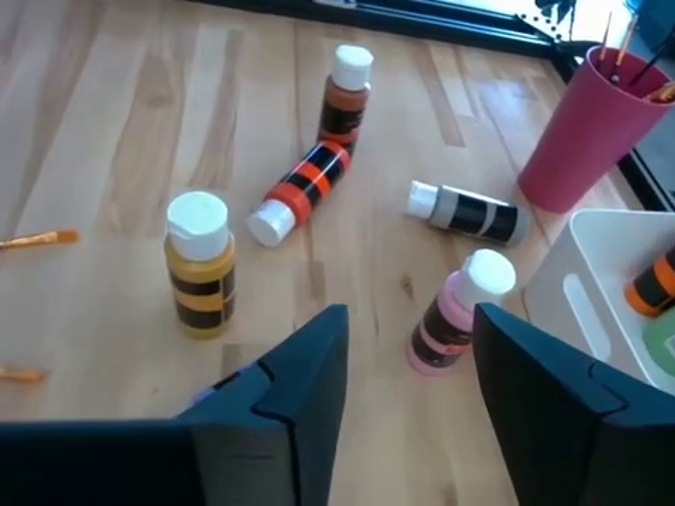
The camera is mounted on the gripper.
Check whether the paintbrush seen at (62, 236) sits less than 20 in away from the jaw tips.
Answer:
yes
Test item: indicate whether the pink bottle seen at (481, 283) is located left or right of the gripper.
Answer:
right
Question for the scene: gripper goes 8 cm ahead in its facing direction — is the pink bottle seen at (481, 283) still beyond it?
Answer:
yes
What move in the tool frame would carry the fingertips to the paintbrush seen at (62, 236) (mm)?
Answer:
214 left, then 40 down, then 181 forward
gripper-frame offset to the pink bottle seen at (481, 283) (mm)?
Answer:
41 right, then 40 down, then 110 forward
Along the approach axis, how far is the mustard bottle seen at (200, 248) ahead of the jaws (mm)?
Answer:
104
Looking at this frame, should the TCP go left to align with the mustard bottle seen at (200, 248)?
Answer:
yes
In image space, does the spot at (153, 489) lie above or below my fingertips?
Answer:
below
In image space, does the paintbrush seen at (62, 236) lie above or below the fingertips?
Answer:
above
